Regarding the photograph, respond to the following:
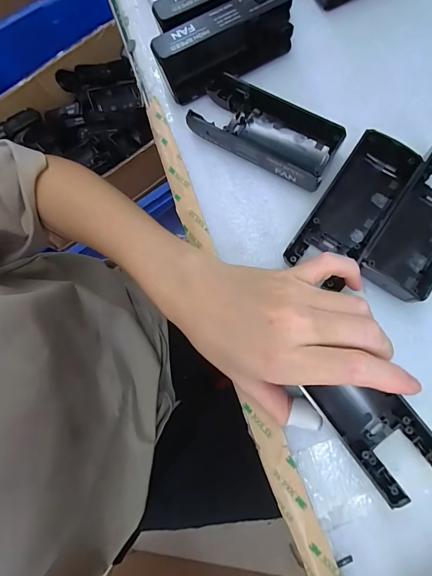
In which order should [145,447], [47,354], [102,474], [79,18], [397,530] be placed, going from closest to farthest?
1. [397,530]
2. [47,354]
3. [102,474]
4. [145,447]
5. [79,18]

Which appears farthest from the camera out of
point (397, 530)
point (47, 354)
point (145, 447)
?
point (145, 447)

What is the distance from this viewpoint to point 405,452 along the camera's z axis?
21.0 centimetres

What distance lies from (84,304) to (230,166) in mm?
209

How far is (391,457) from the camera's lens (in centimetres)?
21.0

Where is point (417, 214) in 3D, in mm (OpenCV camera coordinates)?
(142, -53, 221)

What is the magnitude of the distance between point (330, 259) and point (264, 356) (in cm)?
6.6

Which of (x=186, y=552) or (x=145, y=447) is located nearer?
(x=145, y=447)

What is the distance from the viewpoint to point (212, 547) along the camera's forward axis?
923 mm

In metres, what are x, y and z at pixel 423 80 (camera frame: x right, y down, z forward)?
(0.163, -0.163, 0.235)

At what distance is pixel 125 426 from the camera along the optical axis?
0.384m

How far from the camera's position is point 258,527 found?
92.0 centimetres

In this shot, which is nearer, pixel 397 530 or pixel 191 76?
pixel 397 530

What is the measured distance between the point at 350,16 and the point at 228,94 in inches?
5.11

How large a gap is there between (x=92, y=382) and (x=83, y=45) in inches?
26.66

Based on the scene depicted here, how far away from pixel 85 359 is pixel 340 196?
0.270 m

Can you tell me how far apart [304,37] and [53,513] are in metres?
0.399

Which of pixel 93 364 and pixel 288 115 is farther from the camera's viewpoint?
pixel 93 364

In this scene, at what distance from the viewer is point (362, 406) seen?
0.215 metres

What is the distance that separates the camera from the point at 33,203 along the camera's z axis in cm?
28.3

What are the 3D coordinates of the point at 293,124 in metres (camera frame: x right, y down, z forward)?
(0.059, -0.123, 0.237)

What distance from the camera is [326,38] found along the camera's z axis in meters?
0.251

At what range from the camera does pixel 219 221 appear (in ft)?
0.810
